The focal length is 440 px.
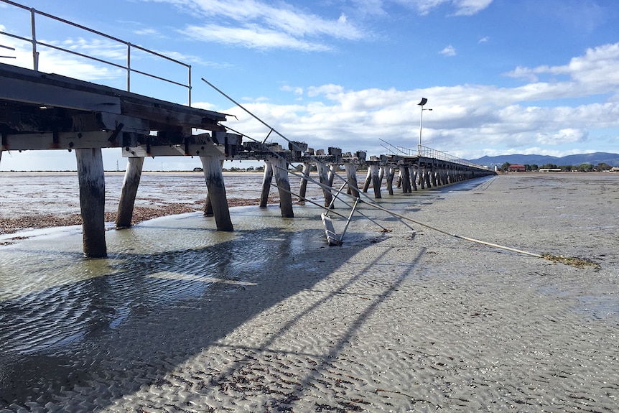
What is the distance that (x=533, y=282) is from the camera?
25.7ft

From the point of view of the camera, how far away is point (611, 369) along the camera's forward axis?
4.55m

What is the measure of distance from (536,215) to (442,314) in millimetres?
14075

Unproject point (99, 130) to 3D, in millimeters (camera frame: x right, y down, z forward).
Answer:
(-4802, -1740, 9984)

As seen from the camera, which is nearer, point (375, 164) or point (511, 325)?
point (511, 325)

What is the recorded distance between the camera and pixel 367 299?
22.8ft

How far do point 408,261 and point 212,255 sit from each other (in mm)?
4645

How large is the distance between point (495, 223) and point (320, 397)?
520 inches

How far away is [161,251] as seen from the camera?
433 inches

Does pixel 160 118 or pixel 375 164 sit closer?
pixel 160 118

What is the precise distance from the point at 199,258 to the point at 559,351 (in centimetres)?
762

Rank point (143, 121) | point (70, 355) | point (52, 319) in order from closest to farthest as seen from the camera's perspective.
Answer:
point (70, 355) → point (52, 319) → point (143, 121)

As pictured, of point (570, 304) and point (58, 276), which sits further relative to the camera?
point (58, 276)

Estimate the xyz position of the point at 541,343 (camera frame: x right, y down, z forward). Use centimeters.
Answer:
(278, 164, 522)

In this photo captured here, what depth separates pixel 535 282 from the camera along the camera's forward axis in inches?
309

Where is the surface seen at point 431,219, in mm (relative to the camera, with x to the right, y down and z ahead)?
(4814, 508, 17172)

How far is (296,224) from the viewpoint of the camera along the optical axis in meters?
16.1

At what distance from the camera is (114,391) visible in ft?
13.8

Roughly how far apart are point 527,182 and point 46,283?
6355 cm

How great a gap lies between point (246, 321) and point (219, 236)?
756 centimetres

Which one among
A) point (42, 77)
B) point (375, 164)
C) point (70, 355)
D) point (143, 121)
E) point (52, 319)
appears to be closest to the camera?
point (70, 355)

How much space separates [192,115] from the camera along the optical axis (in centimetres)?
1258

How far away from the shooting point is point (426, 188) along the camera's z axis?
46500mm
